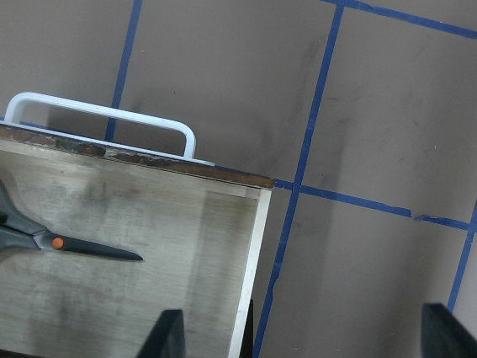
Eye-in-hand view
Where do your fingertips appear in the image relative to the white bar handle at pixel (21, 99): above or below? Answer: Below.
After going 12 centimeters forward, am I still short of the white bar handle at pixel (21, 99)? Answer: Yes.
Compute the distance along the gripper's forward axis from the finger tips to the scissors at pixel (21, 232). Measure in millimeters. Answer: Roughly 202 millimeters.
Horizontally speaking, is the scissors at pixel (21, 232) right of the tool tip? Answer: No.
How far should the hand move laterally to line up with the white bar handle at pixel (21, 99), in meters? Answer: 0.232 meters to the left.
